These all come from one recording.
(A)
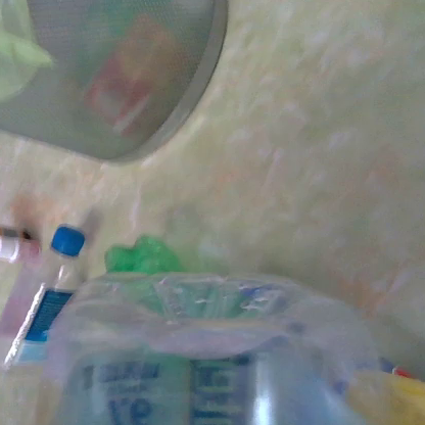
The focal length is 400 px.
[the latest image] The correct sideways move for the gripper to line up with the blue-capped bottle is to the left.
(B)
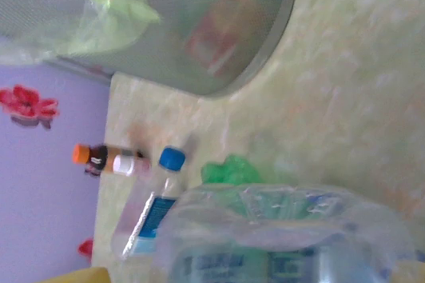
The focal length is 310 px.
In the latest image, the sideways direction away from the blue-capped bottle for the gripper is right.
